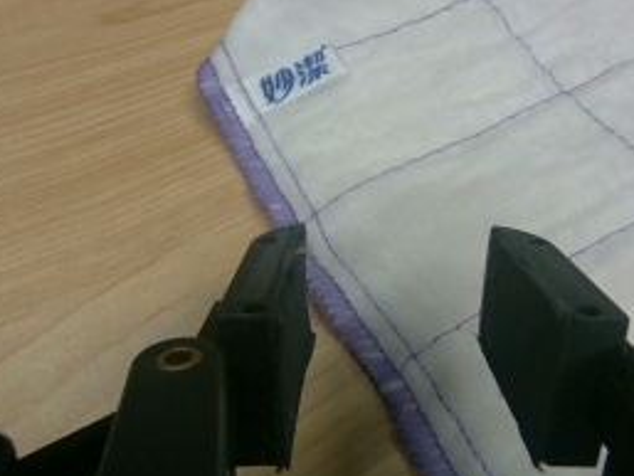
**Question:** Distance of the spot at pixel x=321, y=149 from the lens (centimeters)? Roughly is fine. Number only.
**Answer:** 15

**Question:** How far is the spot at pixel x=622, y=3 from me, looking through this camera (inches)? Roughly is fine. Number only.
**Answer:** 7

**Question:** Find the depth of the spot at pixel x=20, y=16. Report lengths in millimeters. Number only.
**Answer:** 182

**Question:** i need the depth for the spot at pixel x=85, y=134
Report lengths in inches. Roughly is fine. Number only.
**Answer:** 6

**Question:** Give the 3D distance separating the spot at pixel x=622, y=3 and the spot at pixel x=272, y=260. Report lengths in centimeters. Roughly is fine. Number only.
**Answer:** 17

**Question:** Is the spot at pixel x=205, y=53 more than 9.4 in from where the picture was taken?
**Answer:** no

